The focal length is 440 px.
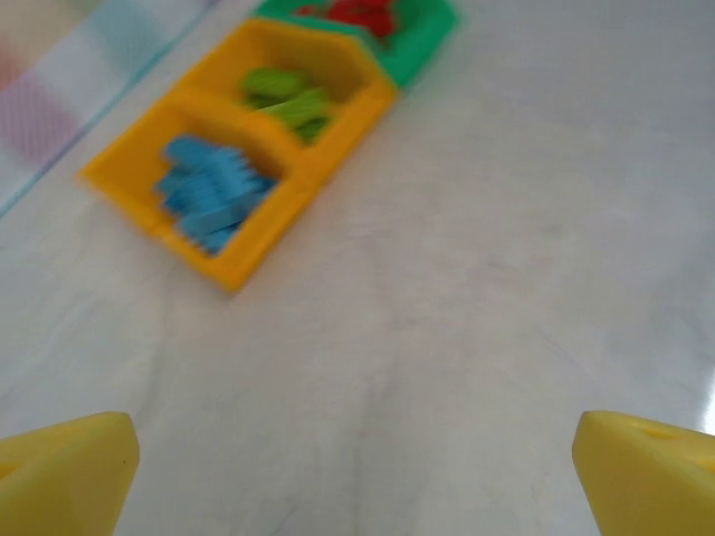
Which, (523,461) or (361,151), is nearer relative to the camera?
(523,461)

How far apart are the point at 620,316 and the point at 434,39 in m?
0.312

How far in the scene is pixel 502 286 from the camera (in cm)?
32.6

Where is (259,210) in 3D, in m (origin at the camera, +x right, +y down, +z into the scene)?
(-0.075, -0.048, 0.359)

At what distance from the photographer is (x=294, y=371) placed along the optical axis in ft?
1.084

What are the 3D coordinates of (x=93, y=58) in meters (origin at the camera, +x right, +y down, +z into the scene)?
(-0.339, -0.278, 0.570)

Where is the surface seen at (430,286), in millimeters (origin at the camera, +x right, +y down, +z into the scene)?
(61, 13, 339)

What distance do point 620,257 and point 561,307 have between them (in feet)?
0.197

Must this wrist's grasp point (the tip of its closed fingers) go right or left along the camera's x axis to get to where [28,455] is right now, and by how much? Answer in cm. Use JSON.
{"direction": "left", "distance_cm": 5.3}

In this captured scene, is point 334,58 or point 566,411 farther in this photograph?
point 334,58

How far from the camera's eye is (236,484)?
11.77 inches

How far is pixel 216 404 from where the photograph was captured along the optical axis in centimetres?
33.1

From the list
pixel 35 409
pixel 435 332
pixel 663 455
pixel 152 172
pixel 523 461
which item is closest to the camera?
pixel 663 455

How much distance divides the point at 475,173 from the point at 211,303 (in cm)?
25.6

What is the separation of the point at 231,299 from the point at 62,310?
0.180 metres

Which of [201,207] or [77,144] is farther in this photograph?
[77,144]

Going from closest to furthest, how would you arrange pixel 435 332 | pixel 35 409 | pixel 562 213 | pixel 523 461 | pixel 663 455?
pixel 663 455 < pixel 523 461 < pixel 435 332 < pixel 562 213 < pixel 35 409

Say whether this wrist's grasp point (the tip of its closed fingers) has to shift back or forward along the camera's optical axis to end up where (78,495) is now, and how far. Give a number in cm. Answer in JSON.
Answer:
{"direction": "back", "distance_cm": 1.8}

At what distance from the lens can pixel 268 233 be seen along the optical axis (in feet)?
1.185

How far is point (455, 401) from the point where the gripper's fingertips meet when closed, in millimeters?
218

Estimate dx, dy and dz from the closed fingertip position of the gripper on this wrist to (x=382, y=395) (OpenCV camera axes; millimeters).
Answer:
(21, 53, 213)

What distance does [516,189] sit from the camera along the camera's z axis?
1.197ft

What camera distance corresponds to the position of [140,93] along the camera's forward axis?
0.580 m

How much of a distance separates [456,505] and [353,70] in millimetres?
367

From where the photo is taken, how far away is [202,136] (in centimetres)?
43.3

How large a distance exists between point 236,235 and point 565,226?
260 millimetres

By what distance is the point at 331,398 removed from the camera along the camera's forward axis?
0.313 m
